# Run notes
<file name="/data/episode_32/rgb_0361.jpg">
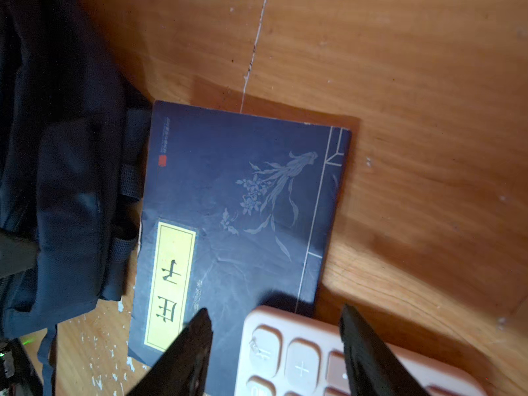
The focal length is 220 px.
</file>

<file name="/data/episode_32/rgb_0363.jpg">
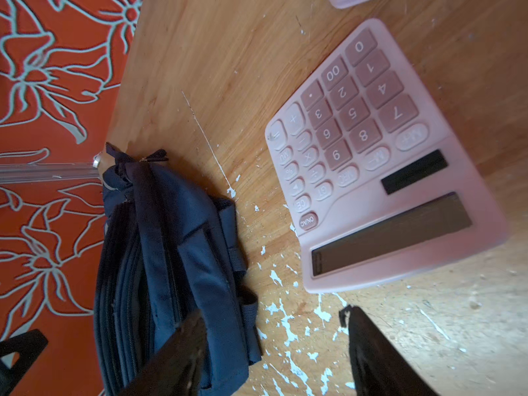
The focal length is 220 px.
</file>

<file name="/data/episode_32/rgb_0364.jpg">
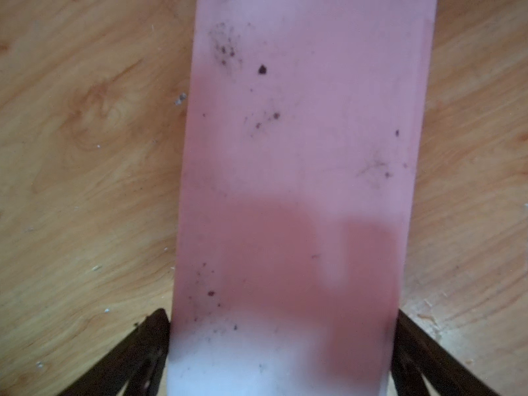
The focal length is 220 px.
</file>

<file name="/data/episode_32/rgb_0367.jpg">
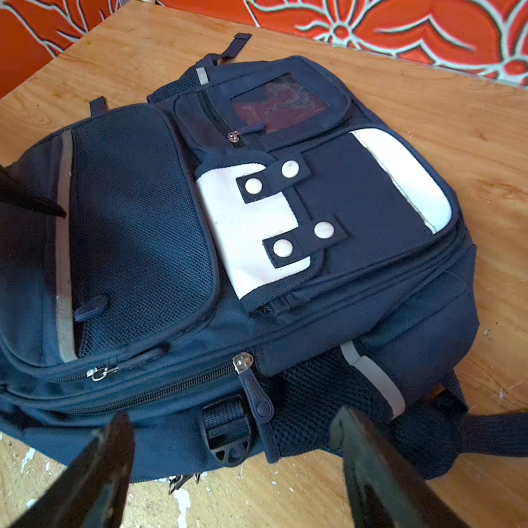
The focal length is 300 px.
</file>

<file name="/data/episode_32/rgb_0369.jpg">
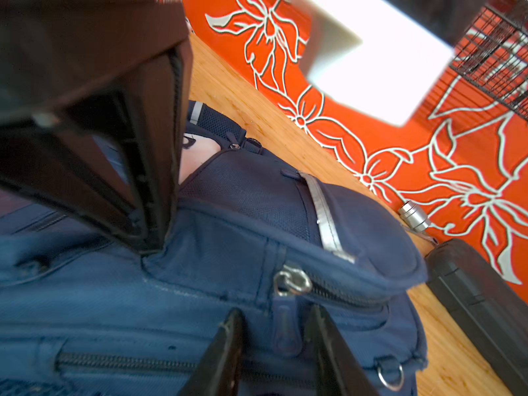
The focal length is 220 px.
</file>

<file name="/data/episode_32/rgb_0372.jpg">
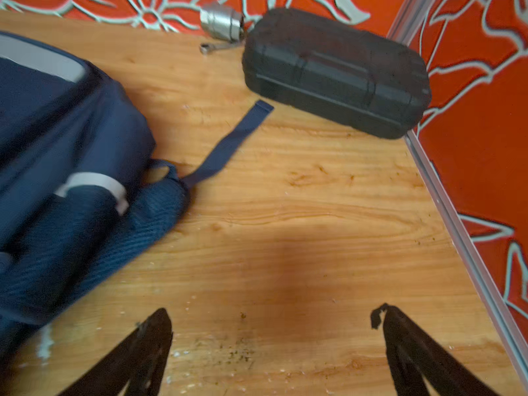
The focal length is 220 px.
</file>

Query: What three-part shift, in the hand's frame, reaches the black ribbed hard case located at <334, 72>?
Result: Right: 75 mm, up: 88 mm, forward: 244 mm
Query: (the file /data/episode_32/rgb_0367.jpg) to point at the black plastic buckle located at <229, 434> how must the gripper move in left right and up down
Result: Left: 3 mm, down: 81 mm
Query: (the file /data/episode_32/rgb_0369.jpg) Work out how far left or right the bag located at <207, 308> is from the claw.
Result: Left: 28 mm
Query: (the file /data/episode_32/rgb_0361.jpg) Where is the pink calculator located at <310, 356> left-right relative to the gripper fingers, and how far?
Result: Right: 19 mm
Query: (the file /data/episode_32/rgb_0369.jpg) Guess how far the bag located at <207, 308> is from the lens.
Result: Approximately 93 mm
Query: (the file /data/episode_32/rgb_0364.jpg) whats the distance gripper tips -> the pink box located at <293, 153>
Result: Approximately 65 mm
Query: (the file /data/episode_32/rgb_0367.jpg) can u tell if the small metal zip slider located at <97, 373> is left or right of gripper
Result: Left
